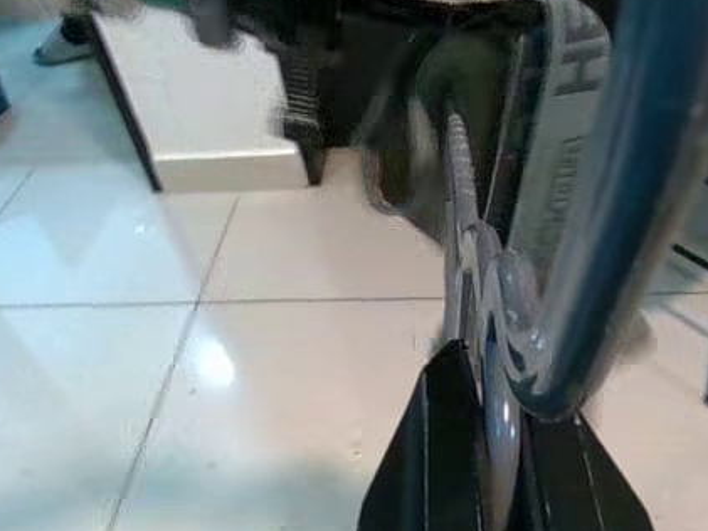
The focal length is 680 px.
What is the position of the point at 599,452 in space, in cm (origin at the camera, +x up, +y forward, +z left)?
(-2.1, 7.3, -2.7)

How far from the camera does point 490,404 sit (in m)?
0.080

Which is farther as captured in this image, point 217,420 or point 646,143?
point 217,420

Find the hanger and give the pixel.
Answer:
(634, 133)

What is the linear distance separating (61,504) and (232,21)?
918 mm

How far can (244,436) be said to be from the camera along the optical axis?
98.6cm

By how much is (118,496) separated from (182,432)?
0.116 meters

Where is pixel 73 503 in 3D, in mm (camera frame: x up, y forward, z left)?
(-323, 954, 377)

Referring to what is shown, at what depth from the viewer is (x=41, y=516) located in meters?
0.948

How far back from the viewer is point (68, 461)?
3.272 ft

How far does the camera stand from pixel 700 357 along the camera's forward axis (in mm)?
939

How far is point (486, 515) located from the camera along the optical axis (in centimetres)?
6.9

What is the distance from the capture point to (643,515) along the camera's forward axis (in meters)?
0.067

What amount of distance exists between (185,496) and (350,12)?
867mm

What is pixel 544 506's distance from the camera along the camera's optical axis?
0.216 feet

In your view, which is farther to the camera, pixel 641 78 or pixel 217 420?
pixel 217 420
